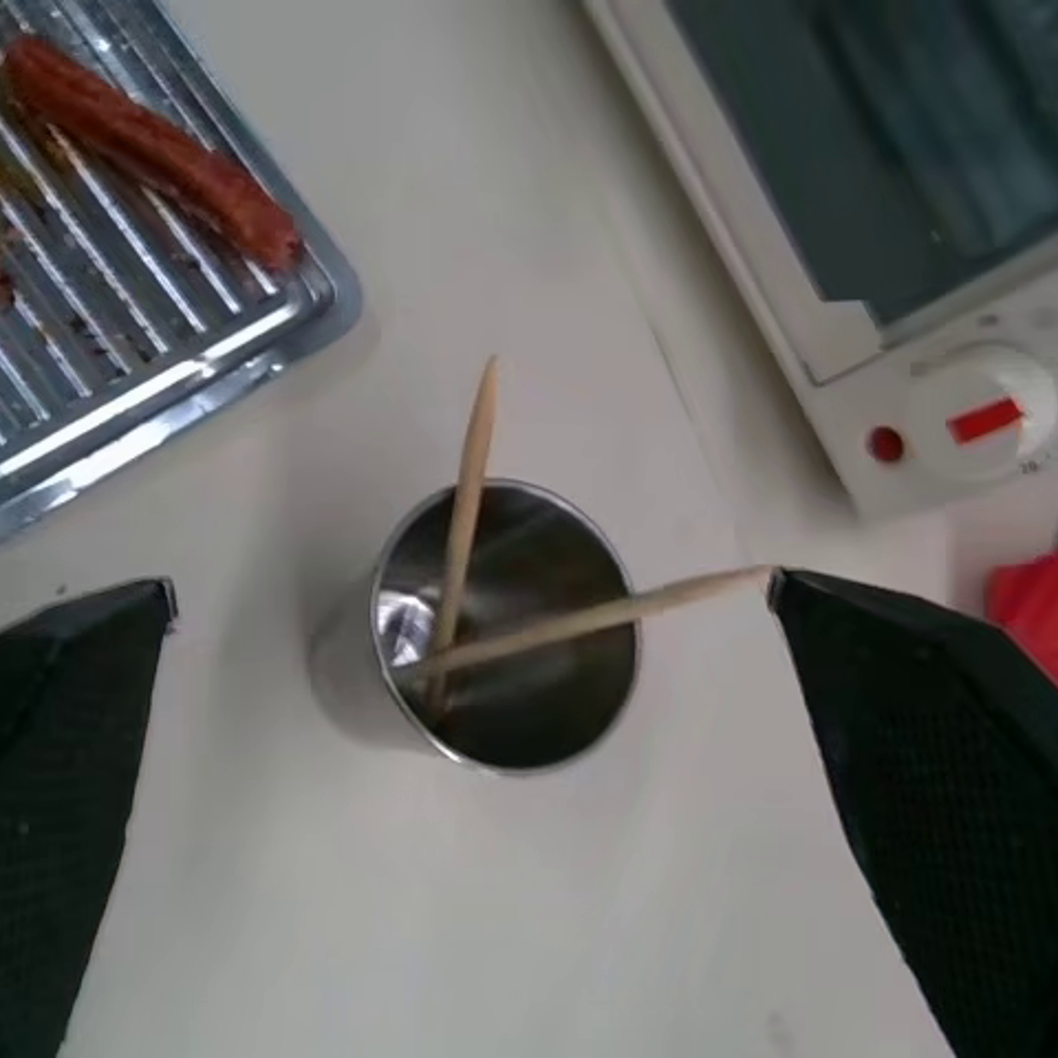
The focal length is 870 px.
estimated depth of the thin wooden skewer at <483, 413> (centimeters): 20.8
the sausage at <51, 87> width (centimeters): 2.0
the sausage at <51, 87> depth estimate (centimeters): 25.5
